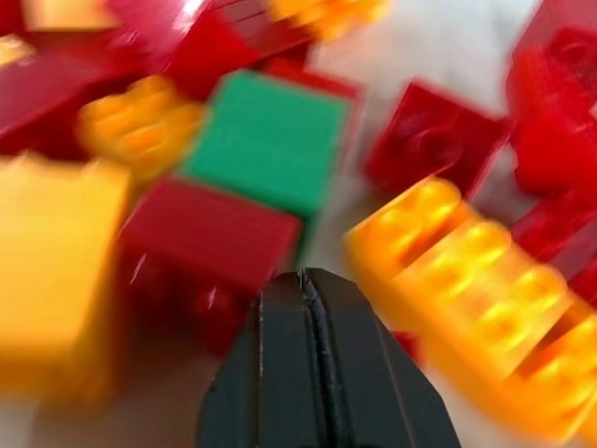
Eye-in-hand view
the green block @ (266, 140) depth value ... 11.7 centimetres
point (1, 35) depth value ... 14.2 centimetres
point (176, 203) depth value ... 10.1 centimetres
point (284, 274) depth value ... 9.9 centimetres
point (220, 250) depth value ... 9.6 centimetres
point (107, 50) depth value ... 13.8 centimetres
